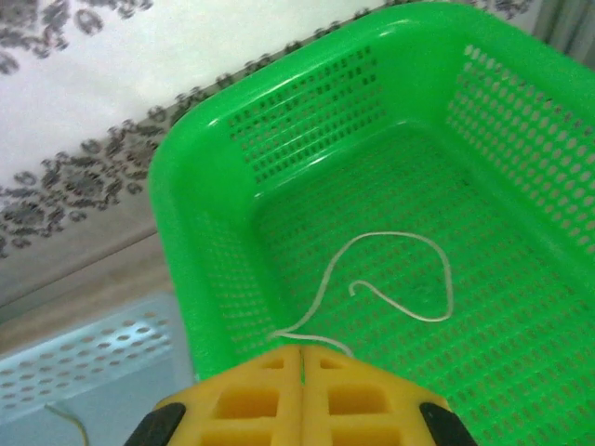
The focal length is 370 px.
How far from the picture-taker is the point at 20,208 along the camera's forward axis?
0.31 metres

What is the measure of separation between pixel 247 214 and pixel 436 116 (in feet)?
0.60

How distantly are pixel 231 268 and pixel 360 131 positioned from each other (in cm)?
16.9

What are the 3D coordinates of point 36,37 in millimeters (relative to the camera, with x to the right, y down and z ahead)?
(-161, -117, 223)

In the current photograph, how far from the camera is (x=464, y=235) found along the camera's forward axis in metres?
0.27

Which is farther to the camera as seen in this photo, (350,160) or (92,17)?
(350,160)

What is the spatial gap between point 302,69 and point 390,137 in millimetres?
104

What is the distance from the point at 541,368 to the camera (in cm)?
22.0

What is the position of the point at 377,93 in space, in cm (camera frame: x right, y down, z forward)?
(6.8, -11.3, 30.8)

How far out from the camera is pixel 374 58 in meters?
0.28

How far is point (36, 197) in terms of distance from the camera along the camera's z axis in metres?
0.31

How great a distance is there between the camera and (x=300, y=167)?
0.33 metres

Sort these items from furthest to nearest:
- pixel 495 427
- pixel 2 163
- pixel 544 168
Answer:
pixel 2 163, pixel 544 168, pixel 495 427

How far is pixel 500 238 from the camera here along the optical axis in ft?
0.86

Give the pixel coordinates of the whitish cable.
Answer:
[392,303]

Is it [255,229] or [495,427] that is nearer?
[495,427]

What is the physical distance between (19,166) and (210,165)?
0.15 m

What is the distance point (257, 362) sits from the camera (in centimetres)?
8.0
